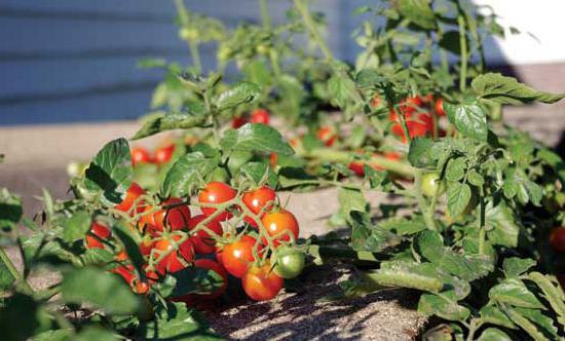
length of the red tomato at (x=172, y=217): 3 centimetres
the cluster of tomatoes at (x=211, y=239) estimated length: 15 centimetres
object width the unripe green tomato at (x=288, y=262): 2 centimetres
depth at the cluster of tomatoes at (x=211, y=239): 82 centimetres
